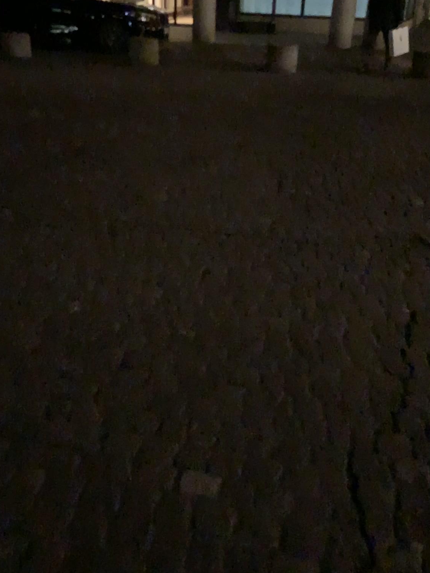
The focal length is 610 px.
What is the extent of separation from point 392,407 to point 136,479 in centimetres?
86

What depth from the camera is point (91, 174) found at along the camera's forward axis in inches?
164

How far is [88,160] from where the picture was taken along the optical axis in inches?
176

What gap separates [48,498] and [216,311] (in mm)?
1114

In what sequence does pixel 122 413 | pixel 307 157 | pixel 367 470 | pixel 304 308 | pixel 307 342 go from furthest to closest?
pixel 307 157 > pixel 304 308 > pixel 307 342 > pixel 122 413 > pixel 367 470

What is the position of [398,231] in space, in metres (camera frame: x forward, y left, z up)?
(3.44, -1.04, 0.31)

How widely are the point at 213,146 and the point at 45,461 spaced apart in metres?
3.66

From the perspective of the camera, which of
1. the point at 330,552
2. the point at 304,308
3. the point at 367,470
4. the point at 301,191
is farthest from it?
the point at 301,191

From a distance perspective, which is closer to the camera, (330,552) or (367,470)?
(330,552)

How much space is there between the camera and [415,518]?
1.57 meters

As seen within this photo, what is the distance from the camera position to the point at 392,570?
1423mm

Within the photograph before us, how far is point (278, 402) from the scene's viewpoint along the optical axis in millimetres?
1974

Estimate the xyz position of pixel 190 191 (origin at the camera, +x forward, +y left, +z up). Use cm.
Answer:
(389, 16, 61)

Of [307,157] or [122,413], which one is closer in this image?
[122,413]

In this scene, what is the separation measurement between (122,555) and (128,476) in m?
0.25

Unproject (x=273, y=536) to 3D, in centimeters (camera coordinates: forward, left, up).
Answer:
(150, -14, -61)

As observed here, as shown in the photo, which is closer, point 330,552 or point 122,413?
point 330,552

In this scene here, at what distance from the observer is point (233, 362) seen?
217 centimetres

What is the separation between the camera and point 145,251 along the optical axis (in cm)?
301

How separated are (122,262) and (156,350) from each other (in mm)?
780

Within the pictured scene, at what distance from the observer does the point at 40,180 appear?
4000mm

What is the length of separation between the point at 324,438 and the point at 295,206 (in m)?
2.13

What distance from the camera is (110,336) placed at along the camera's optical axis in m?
2.29
